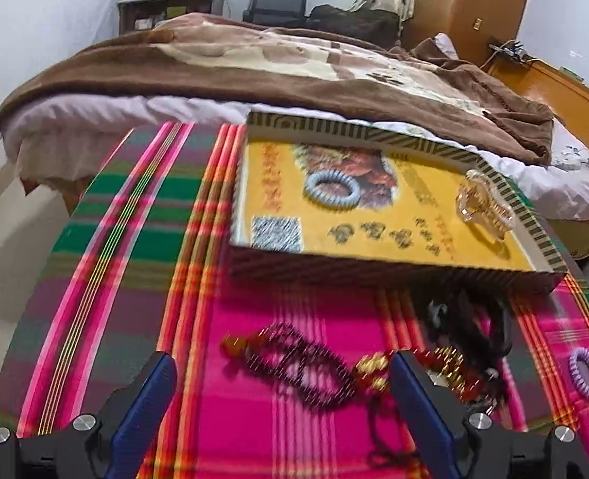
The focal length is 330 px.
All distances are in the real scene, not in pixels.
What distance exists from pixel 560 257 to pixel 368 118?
19.38 inches

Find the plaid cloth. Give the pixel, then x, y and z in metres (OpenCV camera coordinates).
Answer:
[234,478], at (-0.028, 0.114, 0.124)

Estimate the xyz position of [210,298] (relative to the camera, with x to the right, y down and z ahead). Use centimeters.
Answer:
(-5.4, 3.7, 20.2)

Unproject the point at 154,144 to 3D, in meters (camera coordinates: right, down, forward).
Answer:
(-0.160, -0.112, 0.340)

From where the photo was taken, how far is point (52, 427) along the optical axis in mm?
116

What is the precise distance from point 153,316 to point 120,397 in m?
0.113

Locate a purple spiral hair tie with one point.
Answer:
(581, 372)

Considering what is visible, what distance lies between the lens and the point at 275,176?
0.315 metres

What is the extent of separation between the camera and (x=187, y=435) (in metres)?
0.136

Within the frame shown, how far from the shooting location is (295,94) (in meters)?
0.654

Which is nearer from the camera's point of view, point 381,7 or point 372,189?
point 372,189

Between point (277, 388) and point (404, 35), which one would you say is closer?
point (277, 388)

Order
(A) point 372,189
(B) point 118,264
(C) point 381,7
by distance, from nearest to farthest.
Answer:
(B) point 118,264 < (A) point 372,189 < (C) point 381,7

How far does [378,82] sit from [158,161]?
877 mm

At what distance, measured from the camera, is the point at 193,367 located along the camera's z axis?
0.541 ft

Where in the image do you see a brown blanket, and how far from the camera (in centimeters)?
(262, 60), 85.7 centimeters

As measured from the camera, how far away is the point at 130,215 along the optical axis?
0.812 feet

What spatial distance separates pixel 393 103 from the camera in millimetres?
791

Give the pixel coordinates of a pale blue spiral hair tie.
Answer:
[333, 190]

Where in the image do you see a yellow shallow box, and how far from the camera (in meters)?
(372, 234), 0.271 meters

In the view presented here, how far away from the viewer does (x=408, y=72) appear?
4.155 ft

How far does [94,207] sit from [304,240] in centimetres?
18.6
